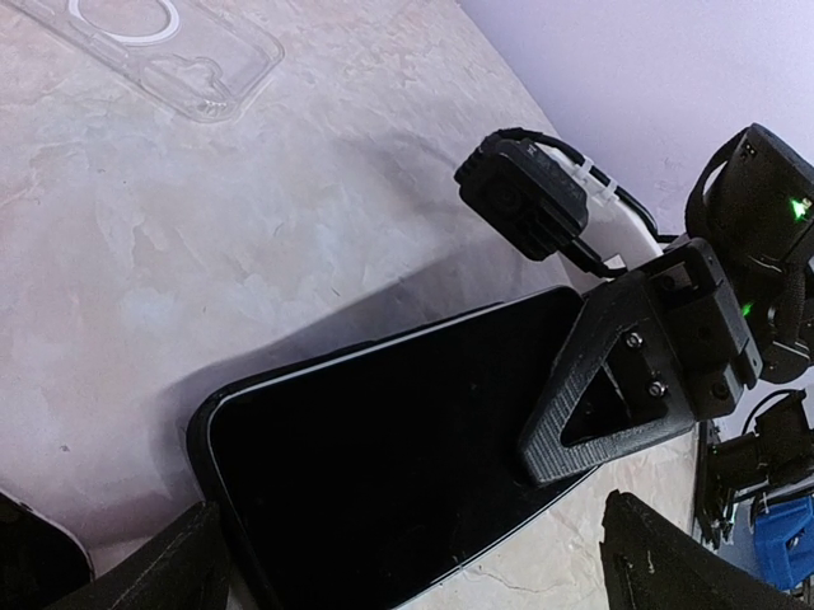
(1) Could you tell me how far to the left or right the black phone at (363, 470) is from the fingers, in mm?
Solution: 13 mm to the left.
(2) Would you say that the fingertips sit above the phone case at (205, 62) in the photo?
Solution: No.
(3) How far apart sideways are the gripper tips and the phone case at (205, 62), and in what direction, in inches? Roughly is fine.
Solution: 4 in to the left.
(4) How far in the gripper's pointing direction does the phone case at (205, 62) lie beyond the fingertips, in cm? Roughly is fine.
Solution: About 13 cm.
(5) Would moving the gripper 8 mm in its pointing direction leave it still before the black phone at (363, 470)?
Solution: Yes.
